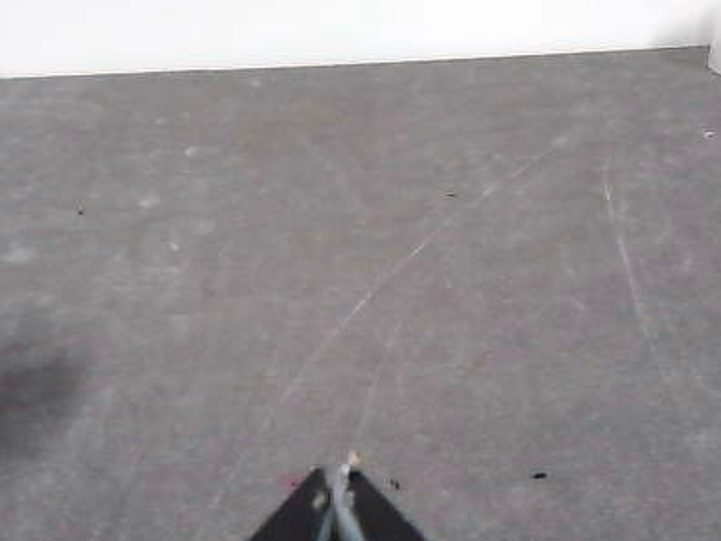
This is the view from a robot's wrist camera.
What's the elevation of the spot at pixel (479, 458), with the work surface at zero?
Its height is 0.000 m.
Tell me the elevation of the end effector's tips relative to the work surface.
The drop is 0.117 m.
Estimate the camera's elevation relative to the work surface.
The camera is at 0.213 m.
